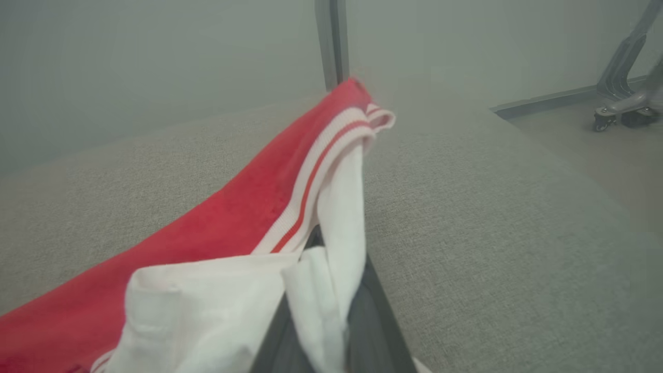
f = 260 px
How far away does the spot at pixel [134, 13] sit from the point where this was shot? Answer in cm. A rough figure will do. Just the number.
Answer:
46
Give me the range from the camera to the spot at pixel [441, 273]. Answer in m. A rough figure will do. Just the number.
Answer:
0.17
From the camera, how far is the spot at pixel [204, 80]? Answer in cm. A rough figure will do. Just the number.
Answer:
57
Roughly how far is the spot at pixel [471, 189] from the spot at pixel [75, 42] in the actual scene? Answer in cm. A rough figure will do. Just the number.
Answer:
72
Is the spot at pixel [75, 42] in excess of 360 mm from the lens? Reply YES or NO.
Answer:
YES
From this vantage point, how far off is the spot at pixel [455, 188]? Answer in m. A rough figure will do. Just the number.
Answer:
0.21
